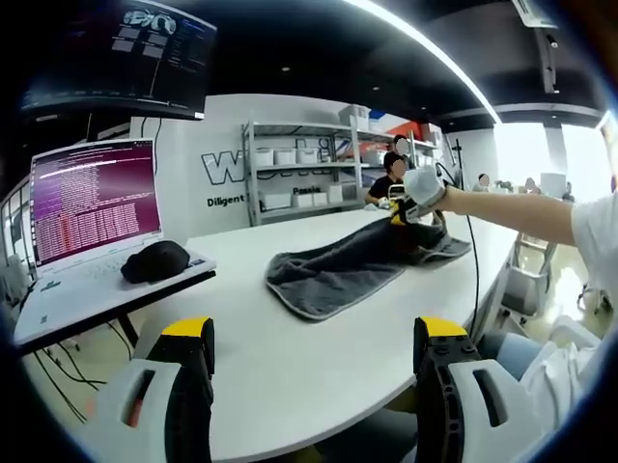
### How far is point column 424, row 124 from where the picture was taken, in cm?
451.1

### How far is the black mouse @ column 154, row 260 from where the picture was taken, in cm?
18.5

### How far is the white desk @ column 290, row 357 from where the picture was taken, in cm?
22.7

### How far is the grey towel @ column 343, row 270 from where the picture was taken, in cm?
45.6

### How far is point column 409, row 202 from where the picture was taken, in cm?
43.4

